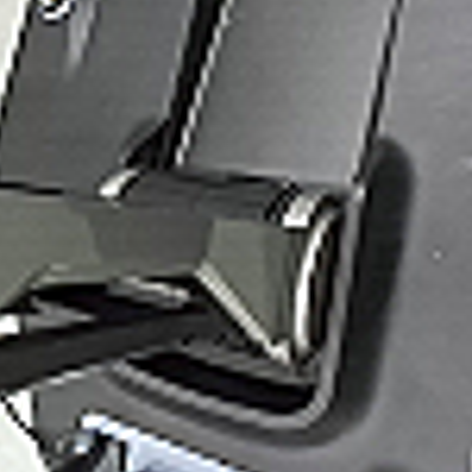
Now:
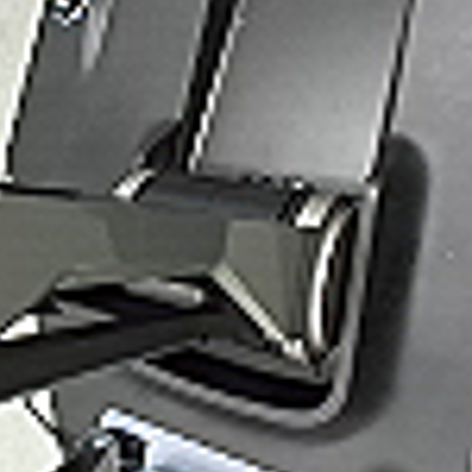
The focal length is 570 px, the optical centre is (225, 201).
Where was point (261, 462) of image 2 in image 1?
[248, 468]
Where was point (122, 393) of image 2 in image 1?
[103, 394]
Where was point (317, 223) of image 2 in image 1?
[305, 223]
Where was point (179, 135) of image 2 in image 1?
[166, 131]
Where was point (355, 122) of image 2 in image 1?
[343, 120]
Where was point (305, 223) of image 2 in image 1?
[292, 223]
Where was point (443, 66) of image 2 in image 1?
[431, 66]
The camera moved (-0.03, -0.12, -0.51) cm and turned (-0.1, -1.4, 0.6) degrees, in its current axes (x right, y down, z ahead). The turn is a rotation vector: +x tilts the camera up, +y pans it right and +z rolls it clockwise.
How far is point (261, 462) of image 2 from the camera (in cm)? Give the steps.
Same point in image 1: (248, 468)
Lens distortion: small
Without the rotation = (248, 468) rotated by (0.1, 1.4, -0.6) degrees = (265, 467)
Shift in y = 467 - 462 = 5 px, too small to triangulate
Depth: about 42.8 cm
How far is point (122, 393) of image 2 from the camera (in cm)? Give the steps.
Same point in image 1: (103, 394)
Lens distortion: small
Without the rotation = (103, 394) rotated by (0.1, 1.4, -0.6) degrees = (120, 393)
Shift in x = 120 - 122 = -2 px, too small to triangulate
Depth: about 50.5 cm
